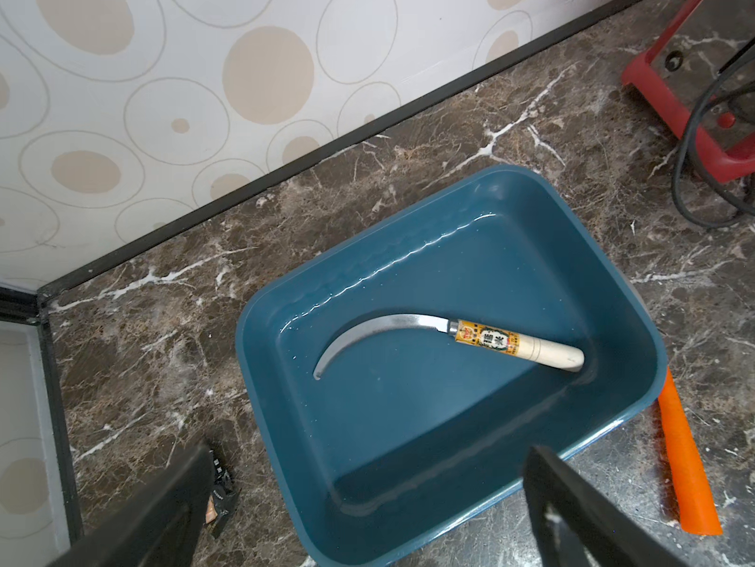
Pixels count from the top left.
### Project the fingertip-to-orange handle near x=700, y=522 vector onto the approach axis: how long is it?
0.100 meters.

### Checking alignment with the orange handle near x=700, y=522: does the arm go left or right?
Right.

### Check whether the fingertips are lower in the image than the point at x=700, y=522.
No.

